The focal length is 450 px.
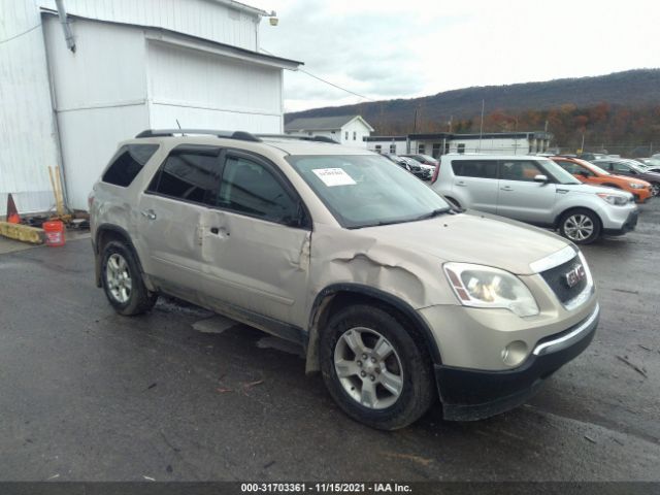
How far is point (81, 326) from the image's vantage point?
4.54m

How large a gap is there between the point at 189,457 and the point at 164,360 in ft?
4.49

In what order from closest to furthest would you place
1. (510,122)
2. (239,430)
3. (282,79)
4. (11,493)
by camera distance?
1. (11,493)
2. (239,430)
3. (282,79)
4. (510,122)

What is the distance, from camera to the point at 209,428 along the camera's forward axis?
2.85 m

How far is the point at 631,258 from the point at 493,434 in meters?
6.72

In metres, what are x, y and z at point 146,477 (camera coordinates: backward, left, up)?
(-2.43, 0.99, -1.25)

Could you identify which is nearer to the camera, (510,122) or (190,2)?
(190,2)

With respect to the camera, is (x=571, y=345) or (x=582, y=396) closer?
(x=571, y=345)

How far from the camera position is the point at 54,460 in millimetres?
2557

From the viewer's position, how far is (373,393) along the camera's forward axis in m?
2.86

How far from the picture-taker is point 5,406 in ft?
10.2

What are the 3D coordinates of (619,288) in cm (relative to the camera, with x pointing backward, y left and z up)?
(-605, -391, -55)

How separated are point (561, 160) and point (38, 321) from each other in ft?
43.1

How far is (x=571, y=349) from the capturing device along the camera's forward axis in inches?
105

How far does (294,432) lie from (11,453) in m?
1.65

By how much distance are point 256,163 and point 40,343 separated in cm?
267

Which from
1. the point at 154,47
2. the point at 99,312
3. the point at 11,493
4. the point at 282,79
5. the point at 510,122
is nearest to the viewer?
the point at 11,493

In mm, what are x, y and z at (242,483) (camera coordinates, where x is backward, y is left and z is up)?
(-2402, 468, -1264)

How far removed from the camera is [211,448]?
2.67 meters

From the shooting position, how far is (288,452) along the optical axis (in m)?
2.64

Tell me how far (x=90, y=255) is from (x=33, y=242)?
1792 millimetres

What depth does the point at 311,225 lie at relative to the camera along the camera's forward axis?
3.05 m

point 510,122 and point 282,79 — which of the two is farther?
point 510,122
